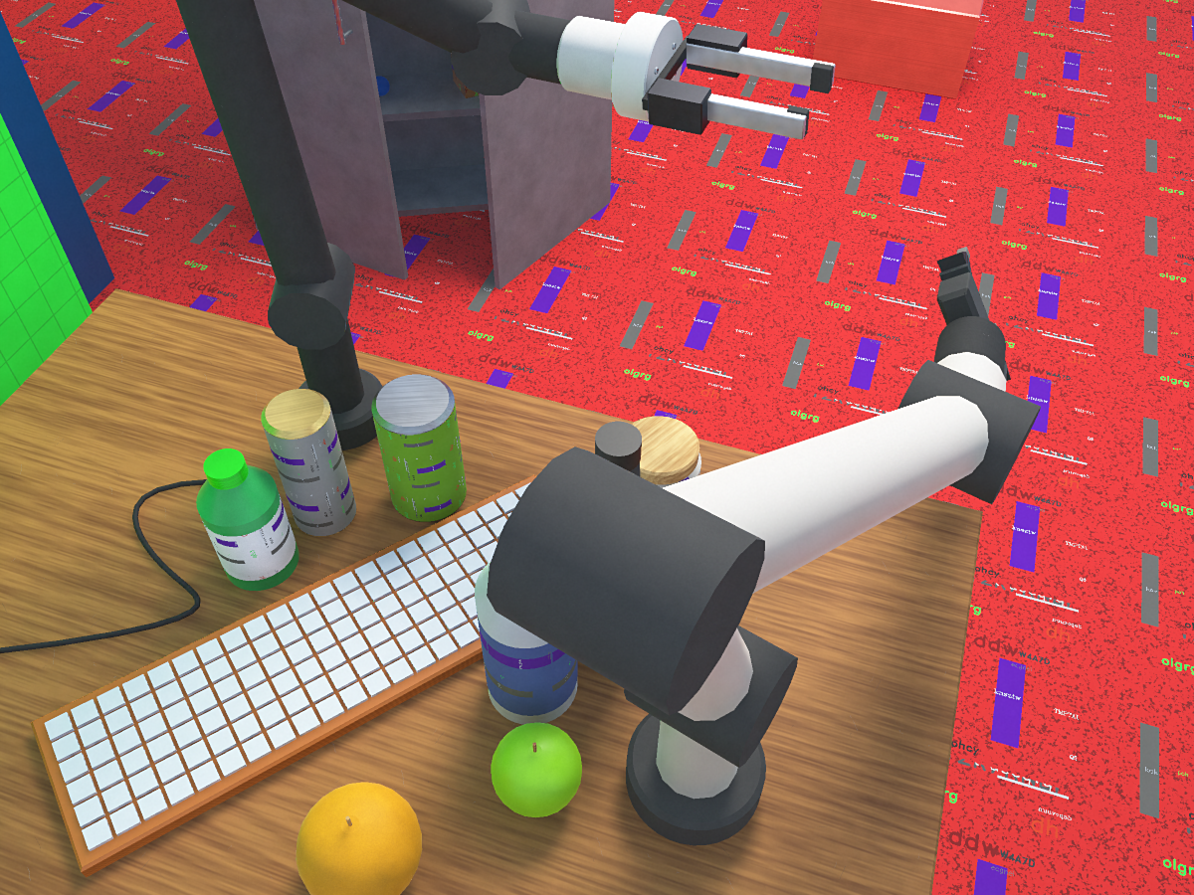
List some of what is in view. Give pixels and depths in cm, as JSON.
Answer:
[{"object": "bottle", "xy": [246, 522], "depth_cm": 81.1}]

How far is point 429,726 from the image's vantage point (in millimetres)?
797

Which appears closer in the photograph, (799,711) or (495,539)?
(799,711)

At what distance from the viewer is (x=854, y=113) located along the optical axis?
287.5cm

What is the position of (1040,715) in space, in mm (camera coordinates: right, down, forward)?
(713, 431, 1712)

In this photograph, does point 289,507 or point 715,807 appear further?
point 289,507

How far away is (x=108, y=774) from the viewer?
753mm

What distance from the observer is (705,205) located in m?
2.60

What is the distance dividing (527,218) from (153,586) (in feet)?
5.26

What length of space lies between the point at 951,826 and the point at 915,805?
36.95 inches

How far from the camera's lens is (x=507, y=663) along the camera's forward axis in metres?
0.73

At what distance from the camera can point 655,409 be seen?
2150 millimetres

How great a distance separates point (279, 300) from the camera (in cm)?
84.4

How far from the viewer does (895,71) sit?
2.92 m

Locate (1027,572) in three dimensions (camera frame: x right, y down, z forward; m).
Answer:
(0.766, 0.222, 1.895)

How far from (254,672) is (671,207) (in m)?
1.99

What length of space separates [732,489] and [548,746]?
1.129ft

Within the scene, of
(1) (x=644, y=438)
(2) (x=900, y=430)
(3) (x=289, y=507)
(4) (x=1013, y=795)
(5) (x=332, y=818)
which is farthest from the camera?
(4) (x=1013, y=795)
